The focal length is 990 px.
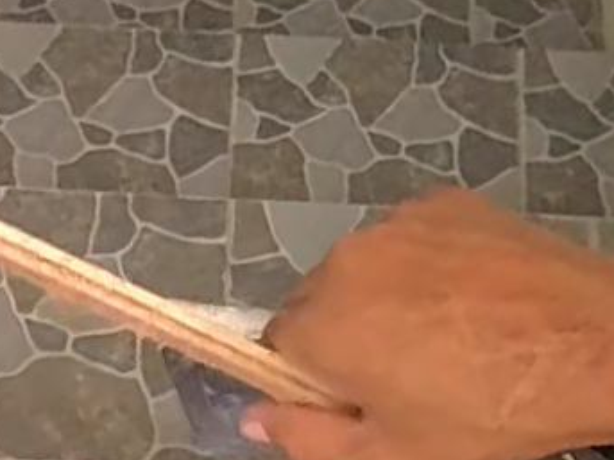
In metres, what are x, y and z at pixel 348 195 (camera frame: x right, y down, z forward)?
(0.051, -0.043, 1.295)

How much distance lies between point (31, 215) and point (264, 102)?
0.414 m

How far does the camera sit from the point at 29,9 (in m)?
1.540

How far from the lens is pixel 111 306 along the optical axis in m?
0.297

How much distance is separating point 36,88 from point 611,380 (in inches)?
44.14

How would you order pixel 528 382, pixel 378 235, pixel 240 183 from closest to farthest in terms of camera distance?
pixel 528 382 → pixel 378 235 → pixel 240 183

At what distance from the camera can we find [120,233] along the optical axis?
1.025 meters

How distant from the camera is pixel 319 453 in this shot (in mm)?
316

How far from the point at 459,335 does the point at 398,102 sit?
106.0 cm

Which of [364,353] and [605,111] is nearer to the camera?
[364,353]

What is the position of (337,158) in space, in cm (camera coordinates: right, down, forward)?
(3.8, -9.2, 130.4)

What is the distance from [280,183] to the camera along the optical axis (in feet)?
4.181

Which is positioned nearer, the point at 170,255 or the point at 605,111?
the point at 170,255

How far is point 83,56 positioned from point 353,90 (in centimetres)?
35.7

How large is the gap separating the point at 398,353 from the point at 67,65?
109.7 cm

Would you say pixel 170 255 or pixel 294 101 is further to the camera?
pixel 294 101

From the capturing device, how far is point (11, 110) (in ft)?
4.153

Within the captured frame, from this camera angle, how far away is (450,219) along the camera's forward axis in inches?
12.26

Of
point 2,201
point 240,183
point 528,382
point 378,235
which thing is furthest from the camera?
point 240,183

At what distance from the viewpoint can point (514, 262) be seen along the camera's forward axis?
285mm

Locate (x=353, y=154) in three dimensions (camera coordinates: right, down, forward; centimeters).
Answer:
(5.8, -9.6, 130.2)

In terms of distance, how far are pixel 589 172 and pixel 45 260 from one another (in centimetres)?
112.3

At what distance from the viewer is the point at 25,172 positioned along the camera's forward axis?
125.2 centimetres
